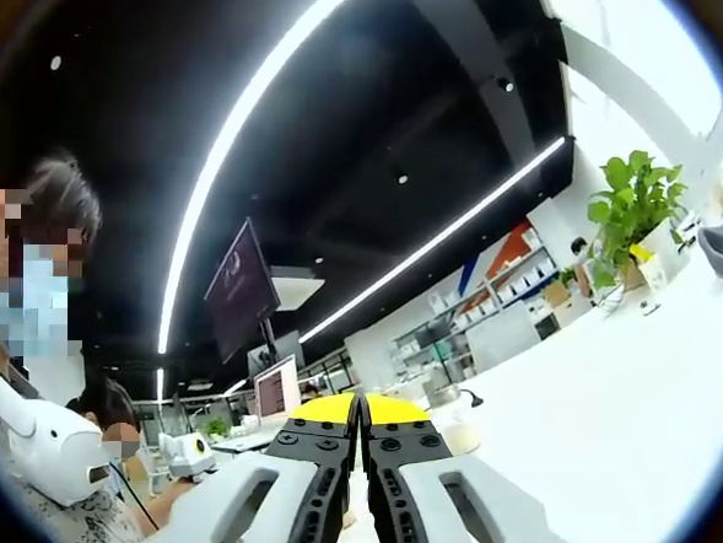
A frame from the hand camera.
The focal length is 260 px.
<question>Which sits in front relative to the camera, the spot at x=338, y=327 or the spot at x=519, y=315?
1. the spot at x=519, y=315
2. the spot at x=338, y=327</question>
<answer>1</answer>
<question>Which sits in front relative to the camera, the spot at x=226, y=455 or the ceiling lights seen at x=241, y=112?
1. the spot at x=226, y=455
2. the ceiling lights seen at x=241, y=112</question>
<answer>1</answer>
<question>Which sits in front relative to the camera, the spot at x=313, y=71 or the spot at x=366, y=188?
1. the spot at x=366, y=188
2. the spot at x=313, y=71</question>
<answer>2</answer>
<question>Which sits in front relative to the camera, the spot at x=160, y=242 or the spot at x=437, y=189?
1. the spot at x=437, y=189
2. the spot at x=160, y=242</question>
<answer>2</answer>
